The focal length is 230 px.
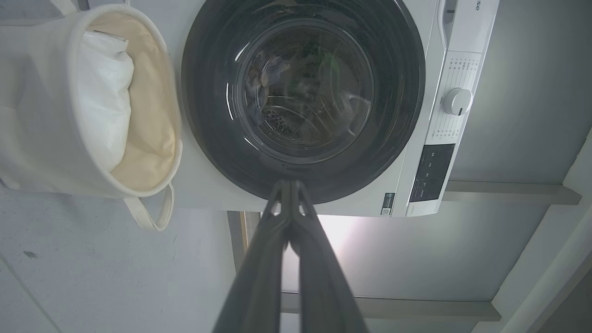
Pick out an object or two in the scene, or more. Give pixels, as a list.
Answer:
- clothes (268, 73)

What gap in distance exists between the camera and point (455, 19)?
40.7 cm

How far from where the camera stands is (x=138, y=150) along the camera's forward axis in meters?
0.363
